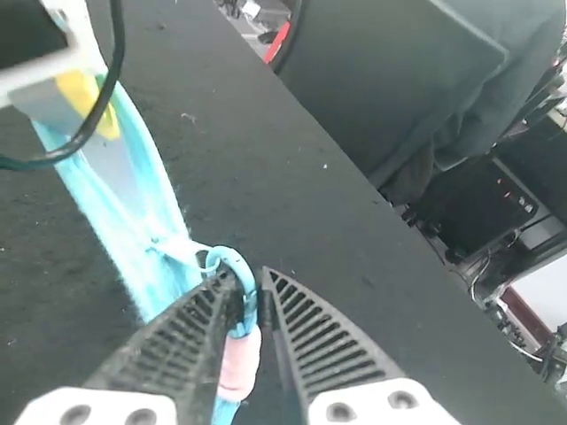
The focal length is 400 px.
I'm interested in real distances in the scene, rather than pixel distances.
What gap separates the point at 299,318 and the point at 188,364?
1.18 inches

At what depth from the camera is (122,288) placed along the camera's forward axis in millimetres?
316

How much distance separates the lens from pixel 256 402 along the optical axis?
0.311m

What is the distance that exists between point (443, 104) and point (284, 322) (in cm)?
67.1

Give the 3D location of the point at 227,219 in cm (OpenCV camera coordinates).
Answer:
(-5.1, 1.1, 39.9)

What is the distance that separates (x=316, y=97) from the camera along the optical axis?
805 mm

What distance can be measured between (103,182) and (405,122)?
0.650 metres

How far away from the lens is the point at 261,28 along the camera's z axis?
89.84 inches

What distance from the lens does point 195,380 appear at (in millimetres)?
83

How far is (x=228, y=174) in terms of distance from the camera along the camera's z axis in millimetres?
434

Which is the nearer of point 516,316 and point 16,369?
point 16,369

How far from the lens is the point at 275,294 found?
11.5 centimetres

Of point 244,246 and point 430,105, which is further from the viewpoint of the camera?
point 430,105

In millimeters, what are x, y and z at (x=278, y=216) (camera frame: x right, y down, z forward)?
(0, 9, 430)

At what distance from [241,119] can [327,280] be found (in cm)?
22.4

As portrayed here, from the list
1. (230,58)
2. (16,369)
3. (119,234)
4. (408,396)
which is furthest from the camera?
(230,58)

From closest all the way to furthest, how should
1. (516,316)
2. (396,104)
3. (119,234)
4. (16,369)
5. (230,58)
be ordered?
1. (119,234)
2. (16,369)
3. (230,58)
4. (396,104)
5. (516,316)

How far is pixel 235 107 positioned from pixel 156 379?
17.87 inches

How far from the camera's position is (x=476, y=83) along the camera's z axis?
2.141 feet

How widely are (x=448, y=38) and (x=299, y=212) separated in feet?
1.323

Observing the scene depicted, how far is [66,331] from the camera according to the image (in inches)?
11.12

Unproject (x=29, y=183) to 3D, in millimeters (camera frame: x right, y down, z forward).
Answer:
(-204, -20, 331)

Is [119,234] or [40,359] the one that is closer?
[119,234]
